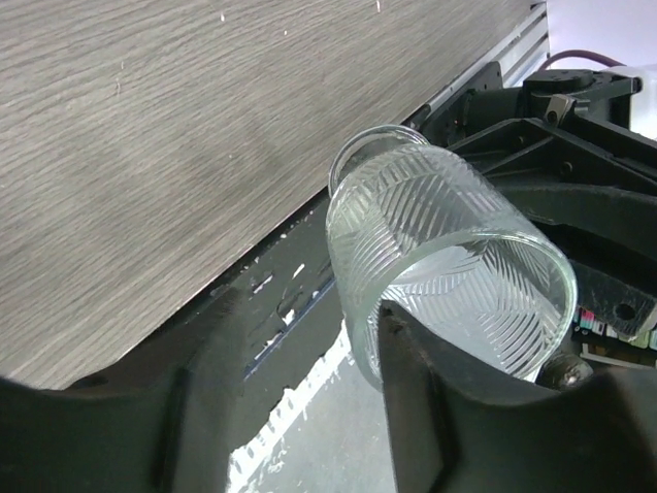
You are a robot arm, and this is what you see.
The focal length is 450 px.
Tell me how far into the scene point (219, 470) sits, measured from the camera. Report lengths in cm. 10.7
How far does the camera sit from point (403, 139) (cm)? 19.2
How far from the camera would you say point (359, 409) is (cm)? 39.6
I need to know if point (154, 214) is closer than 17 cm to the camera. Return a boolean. False
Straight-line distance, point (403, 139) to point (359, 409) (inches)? 11.0
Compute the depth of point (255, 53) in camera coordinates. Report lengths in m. 0.274
